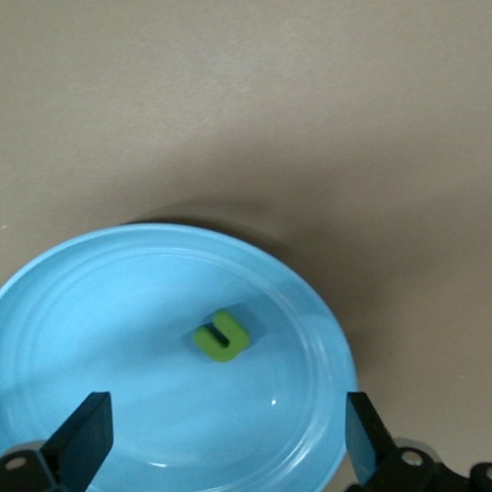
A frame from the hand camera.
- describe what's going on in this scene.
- a round blue plate sits on a plain beige surface, with a small green u-shaped piece lying on it. two black gripper fingers poke in from the bottom corners, and a soft shadow falls on the surface beyond the plate.
- Is the blue plate at (47, 338) at a distance of less than 270 millimetres from the tips of the gripper fingers?
- Yes
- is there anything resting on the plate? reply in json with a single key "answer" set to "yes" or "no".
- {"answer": "yes"}
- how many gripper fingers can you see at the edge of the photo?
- two fingers
